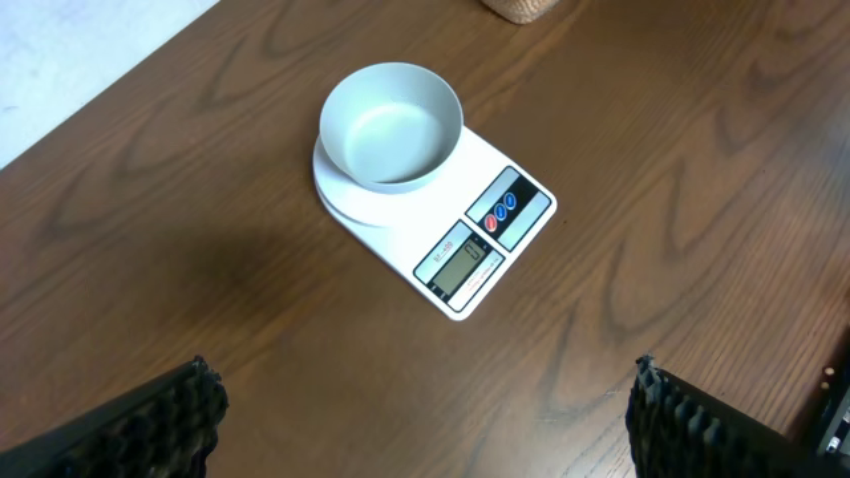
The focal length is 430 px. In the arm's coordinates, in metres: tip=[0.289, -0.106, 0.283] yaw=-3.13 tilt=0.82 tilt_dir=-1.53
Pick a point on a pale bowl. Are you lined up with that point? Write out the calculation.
Pale bowl: at (392, 122)
Where the gripper would land if lowered straight down: (435, 399)
Gap right in the picture ≈ -0.041 m
Gap up in the picture ≈ 0.246 m
Picture right, in the arm's axes = (cos(yaw), sin(yaw)) = (cos(-3.13), sin(-3.13)) = (-1.000, -0.012)
Picture up, in the arm's axes = (-sin(yaw), cos(yaw)) = (0.012, -1.000)
Move = gap right × picture right + gap up × picture up = -0.041 × (-1.000, -0.012) + 0.246 × (0.012, -1.000) = (0.044, -0.246) m
New position = tip + move = (0.289, -0.106) + (0.044, -0.246) = (0.333, -0.352) m
Length of the move = √(0.044² + (-0.246)²) = 0.250 m
Lined up (within 0.02 m)? 0.250 ≥ 0.02, so no
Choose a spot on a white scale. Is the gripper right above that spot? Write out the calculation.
White scale: at (457, 259)
Where the gripper would land if lowered straight down: (435, 399)
Gap right in the picture ≈ 0.019 m
Gap up in the picture ≈ 0.119 m
Picture right, in the arm's axes = (cos(yaw), sin(yaw)) = (cos(-3.13), sin(-3.13)) = (-1.000, -0.012)
Picture up, in the arm's axes = (-sin(yaw), cos(yaw)) = (0.012, -1.000)
Move = gap right × picture right + gap up × picture up = 0.019 × (-1.000, -0.012) + 0.119 × (0.012, -1.000) = (-0.018, -0.119) m
New position = tip + move = (0.289, -0.106) + (-0.018, -0.119) = (0.271, -0.225) m
Length of the move = √((-0.018)² + (-0.119)²) = 0.120 m
Lined up (within 0.02 m)? 0.120 ≥ 0.02, so no
